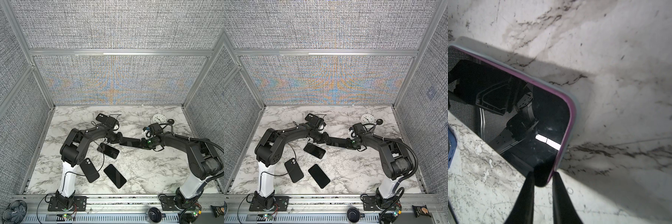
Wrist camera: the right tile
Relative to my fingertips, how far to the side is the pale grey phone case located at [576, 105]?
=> Right: 2.4 centimeters
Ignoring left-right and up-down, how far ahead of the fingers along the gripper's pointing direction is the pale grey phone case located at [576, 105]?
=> 1.9 centimeters
